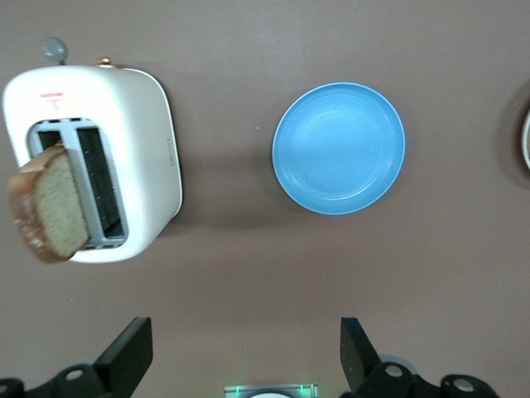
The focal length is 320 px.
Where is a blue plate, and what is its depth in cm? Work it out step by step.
Pixel: (339, 143)
Edges: (272, 148), (404, 148)
Size in the image = 404 - 272 = 132 px
True size ≈ 19.7 cm
Depth = focal length × true size / size in the image = 320 × 19.7 / 132 = 47.8 cm
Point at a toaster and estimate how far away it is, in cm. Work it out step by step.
Pixel: (109, 114)
Edges: (78, 65), (114, 260)
Size in the image = √((114 - 78)² + (260 - 65)²) = 198 px
True size ≈ 21.5 cm
Depth = focal length × true size / size in the image = 320 × 21.5 / 198 = 34.7 cm
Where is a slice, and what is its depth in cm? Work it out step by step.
Pixel: (45, 201)
Edges: (32, 158), (61, 261)
Size in the image = √((61 - 32)² + (261 - 158)²) = 107 px
True size ≈ 10.4 cm
Depth = focal length × true size / size in the image = 320 × 10.4 / 107 = 31.1 cm
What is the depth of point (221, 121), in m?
0.48
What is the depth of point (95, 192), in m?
0.37
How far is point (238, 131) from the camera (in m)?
0.49
